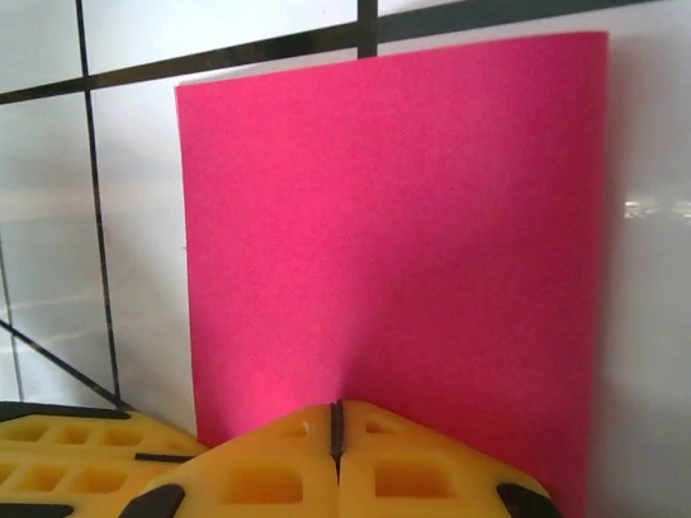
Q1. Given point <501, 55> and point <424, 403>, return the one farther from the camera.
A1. point <424, 403>

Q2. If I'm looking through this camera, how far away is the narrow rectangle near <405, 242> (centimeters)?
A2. 7.9

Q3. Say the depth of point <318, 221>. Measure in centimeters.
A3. 9.1

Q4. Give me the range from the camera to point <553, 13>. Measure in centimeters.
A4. 6.2

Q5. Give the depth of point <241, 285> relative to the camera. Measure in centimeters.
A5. 10.9

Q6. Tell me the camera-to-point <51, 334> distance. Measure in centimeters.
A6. 19.1

